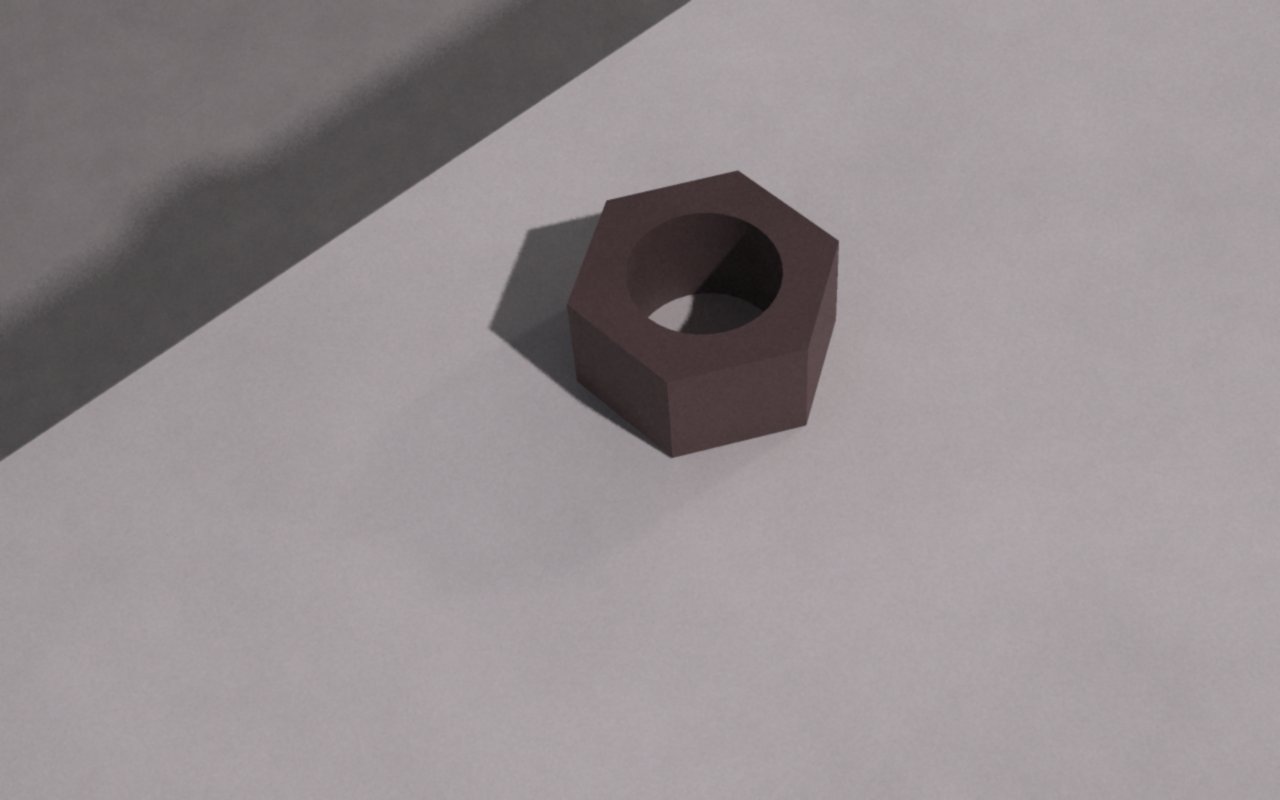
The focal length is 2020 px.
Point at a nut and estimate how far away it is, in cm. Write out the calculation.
Pixel: (700, 257)
Opposite edges: (572, 344), (836, 284)
Span in pixels = sqrt((836 - 572)^2 + (344 - 284)^2) = 271 px
Physical span: about 4.3 cm
Distance from the camera = focal length * physical span / span in pixels = 2020 * 4.3 / 271 = 32.1 cm
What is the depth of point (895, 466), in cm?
31.8
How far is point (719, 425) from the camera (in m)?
0.317
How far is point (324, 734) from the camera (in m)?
0.295
